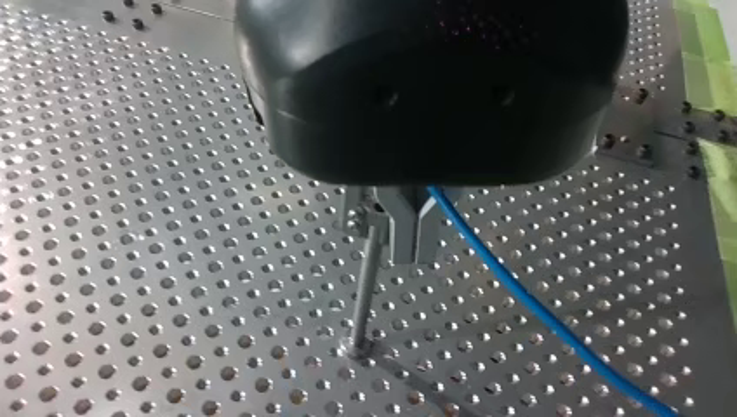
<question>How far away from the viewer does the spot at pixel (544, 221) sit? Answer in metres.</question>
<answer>0.381 metres.</answer>
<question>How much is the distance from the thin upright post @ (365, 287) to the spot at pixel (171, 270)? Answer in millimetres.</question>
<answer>139 millimetres.</answer>
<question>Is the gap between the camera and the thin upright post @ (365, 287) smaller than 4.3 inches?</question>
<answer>Nope.</answer>
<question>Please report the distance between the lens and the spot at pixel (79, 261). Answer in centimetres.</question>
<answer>32.2 centimetres.</answer>
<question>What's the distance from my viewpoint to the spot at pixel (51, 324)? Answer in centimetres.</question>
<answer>29.5 centimetres.</answer>
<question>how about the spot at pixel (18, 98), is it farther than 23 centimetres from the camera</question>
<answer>Yep.</answer>
